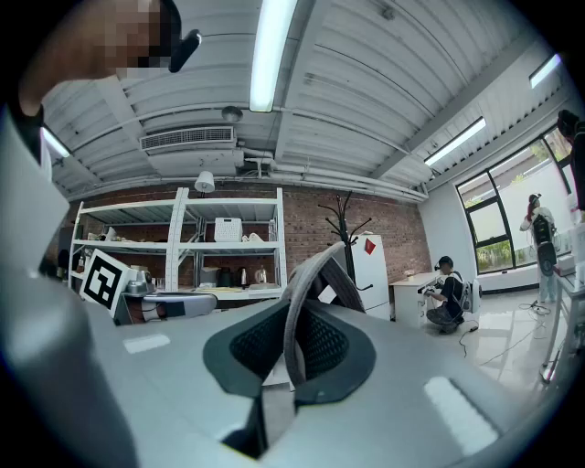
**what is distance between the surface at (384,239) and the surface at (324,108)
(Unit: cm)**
About 235cm, straight-line.

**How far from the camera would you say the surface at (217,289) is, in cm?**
Maybe 112cm.

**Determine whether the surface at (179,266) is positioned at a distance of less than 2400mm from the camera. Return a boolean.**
true

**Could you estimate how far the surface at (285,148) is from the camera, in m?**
About 1.85m.

